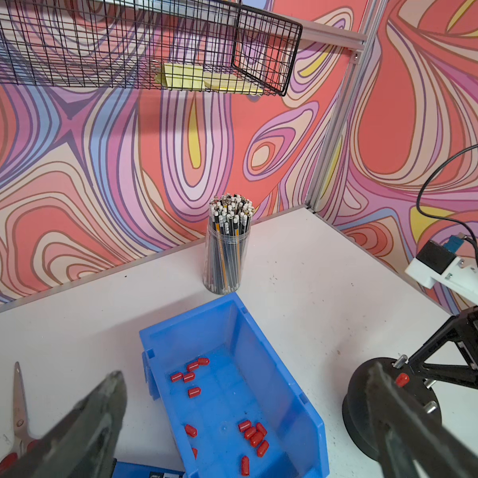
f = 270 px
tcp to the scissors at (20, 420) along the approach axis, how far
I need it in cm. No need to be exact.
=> Around 15 centimeters to go.
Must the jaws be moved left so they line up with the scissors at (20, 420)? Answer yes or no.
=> yes
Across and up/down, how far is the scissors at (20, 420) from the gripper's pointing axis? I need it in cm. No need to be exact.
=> You'd move 30 centimeters to the left and 28 centimeters down.
